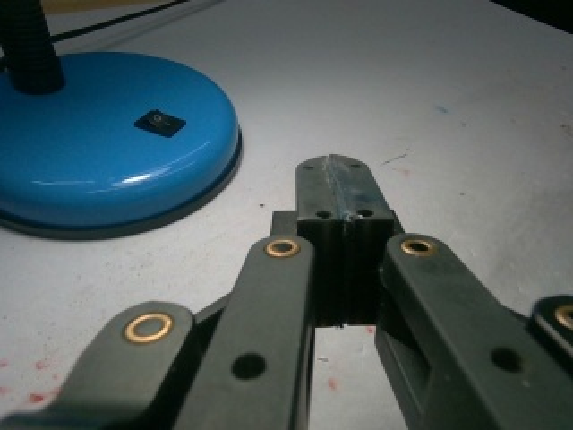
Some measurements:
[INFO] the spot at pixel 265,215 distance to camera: 204 millimeters
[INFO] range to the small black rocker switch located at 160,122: 206 millimeters
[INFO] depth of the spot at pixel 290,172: 229 millimeters
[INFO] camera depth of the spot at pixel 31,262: 171 millimeters
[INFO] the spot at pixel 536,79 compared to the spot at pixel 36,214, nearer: the spot at pixel 36,214
